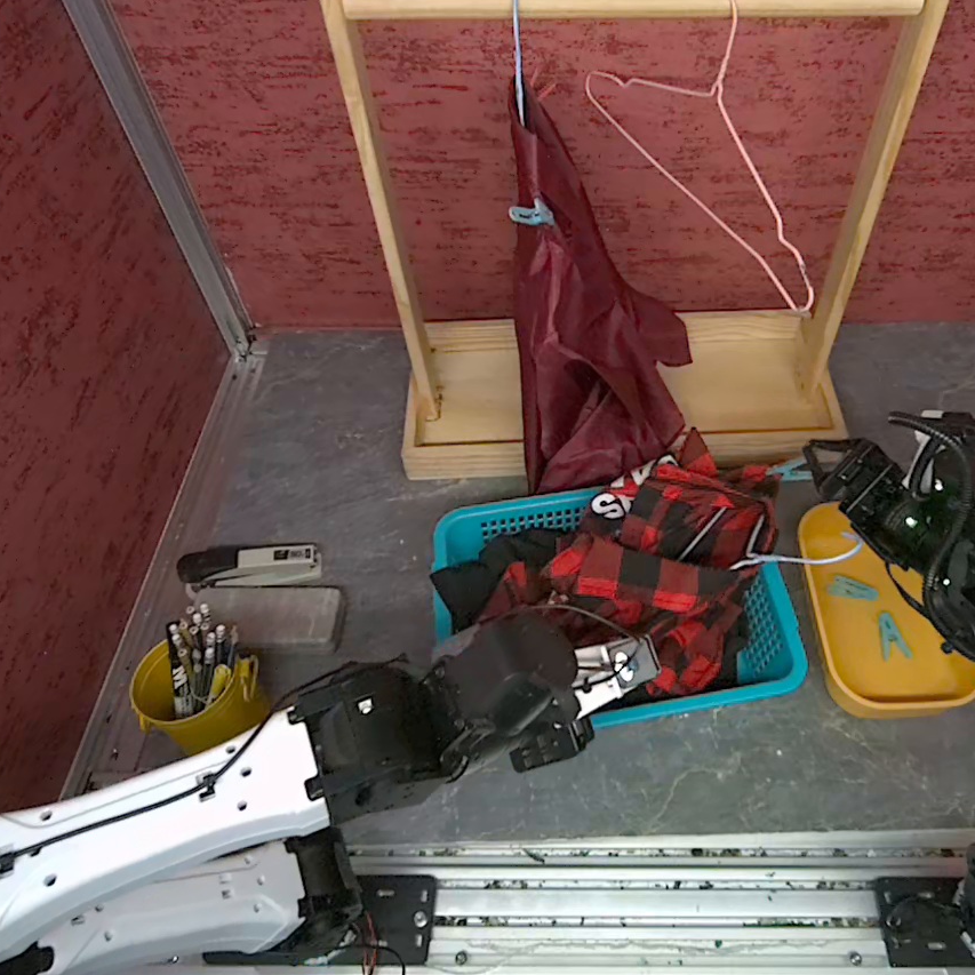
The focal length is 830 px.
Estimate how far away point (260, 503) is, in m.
1.042
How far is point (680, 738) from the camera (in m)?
0.867
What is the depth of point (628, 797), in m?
0.830
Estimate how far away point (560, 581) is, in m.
0.780
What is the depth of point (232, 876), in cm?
59.8
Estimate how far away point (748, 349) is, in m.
1.212
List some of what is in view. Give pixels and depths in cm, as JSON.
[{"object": "maroon satin shirt", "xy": [594, 405], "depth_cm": 95.7}]
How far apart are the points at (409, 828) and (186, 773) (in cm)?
39.6
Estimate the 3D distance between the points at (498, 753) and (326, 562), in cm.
47.8
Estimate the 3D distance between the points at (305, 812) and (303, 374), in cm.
80.8
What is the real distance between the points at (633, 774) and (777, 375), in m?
0.586
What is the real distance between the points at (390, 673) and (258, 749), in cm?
9.5
